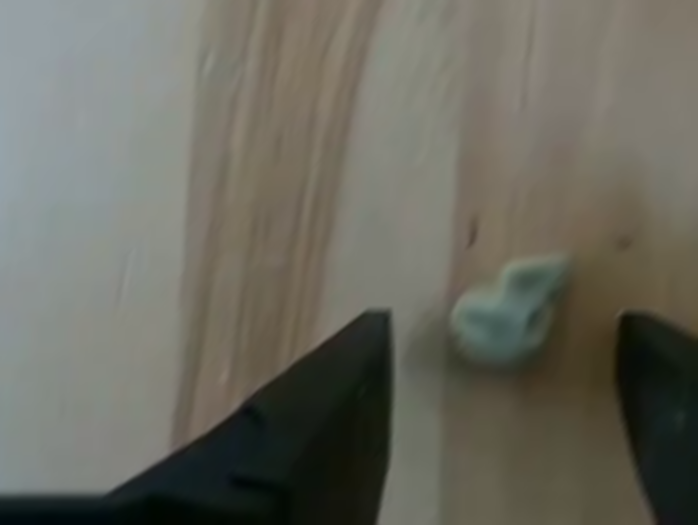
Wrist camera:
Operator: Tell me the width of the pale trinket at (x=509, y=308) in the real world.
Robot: 1.4 centimetres
